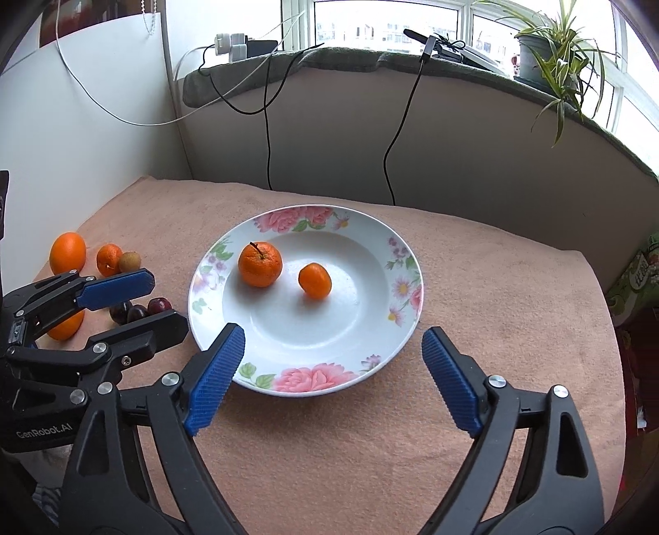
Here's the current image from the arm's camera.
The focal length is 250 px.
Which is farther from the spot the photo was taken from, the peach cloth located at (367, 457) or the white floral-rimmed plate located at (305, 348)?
white floral-rimmed plate
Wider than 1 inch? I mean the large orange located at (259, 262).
Yes.
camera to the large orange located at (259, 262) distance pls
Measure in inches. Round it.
8
